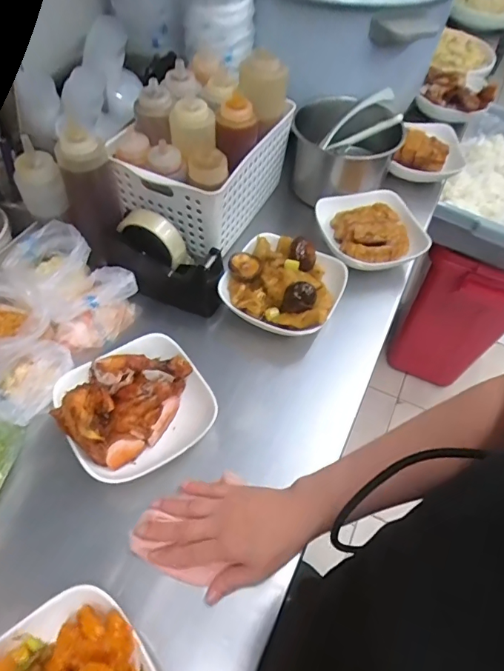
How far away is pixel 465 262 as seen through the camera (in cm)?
108.5

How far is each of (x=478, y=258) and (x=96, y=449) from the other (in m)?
0.964

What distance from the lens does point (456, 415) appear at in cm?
39.3

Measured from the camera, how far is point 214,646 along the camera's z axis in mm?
579

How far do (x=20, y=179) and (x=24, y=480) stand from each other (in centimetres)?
35.9

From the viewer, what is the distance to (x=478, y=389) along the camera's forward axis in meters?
0.395

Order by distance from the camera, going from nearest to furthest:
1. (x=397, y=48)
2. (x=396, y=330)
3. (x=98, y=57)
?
(x=98, y=57) < (x=397, y=48) < (x=396, y=330)

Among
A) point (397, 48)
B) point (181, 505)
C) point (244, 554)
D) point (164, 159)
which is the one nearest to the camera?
point (244, 554)

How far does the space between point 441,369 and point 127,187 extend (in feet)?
3.852

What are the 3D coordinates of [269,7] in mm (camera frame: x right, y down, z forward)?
(35, -663, 926)

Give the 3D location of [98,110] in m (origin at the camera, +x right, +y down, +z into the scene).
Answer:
(-0.215, -0.315, 0.644)

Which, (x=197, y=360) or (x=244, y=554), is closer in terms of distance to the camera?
(x=244, y=554)

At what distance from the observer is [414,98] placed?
0.957m

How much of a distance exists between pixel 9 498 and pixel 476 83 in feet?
3.841

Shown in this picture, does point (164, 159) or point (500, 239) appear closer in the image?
point (164, 159)

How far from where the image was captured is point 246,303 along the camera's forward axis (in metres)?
0.579

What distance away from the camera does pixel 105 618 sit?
372mm

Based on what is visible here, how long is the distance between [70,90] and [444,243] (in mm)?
833

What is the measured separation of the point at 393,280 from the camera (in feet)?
2.330

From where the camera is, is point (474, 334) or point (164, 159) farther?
point (474, 334)

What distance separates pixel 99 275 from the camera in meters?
0.604

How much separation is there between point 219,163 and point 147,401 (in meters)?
0.306

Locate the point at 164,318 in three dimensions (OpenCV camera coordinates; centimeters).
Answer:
(-12.5, -2.5, 65.5)
